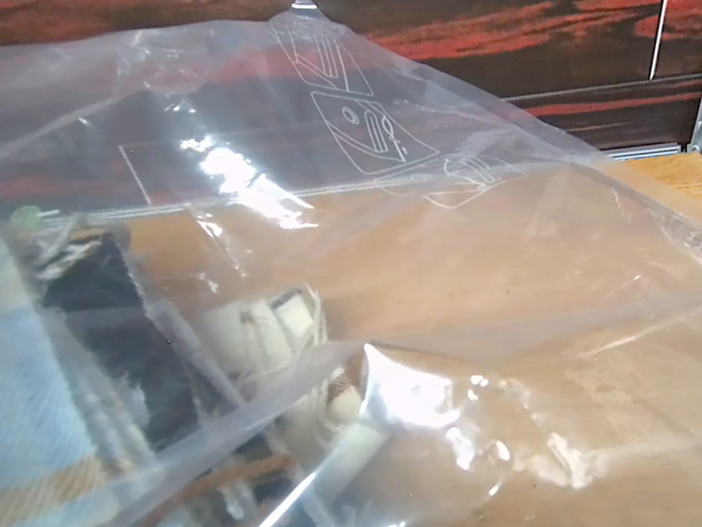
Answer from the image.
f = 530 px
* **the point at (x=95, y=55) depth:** 43.8 cm
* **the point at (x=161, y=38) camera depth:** 43.1 cm
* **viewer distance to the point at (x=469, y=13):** 40.2 cm
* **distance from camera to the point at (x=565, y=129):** 44.3 cm
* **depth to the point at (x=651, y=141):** 44.1 cm
